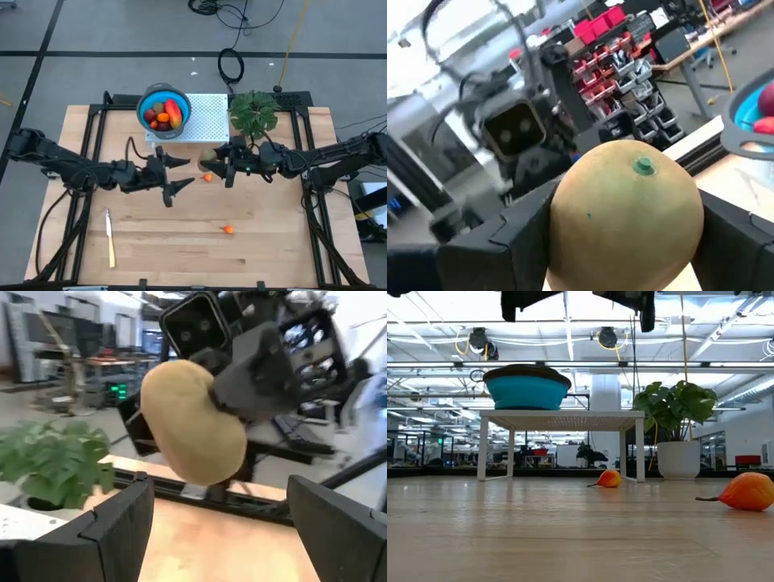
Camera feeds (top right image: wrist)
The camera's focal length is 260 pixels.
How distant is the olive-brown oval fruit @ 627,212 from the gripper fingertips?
0.036 m
